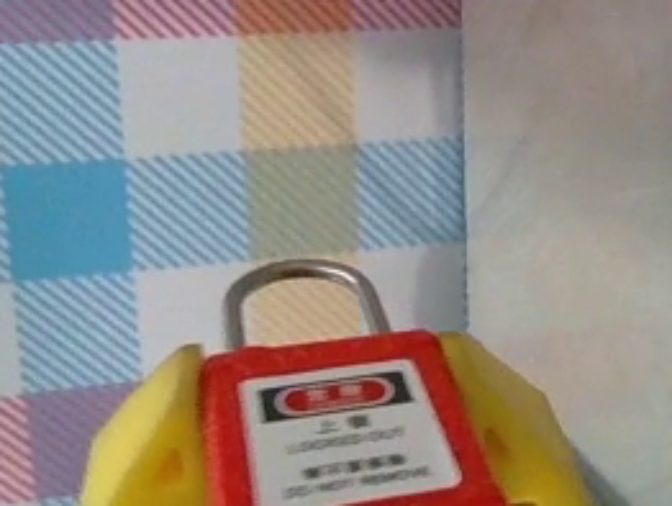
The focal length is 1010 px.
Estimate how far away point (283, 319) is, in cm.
79.7
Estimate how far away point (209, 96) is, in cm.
75.6
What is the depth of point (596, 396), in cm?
55.6
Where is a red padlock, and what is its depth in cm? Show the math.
Pixel: (347, 463)
Opposite edges: (209, 476), (469, 425)
Apparent size = √((469 - 209)² + (476 - 425)²) = 265 px
True size ≈ 3.7 cm
Depth = focal length × true size / apparent size = 1010 × 3.7 / 265 = 14.1 cm
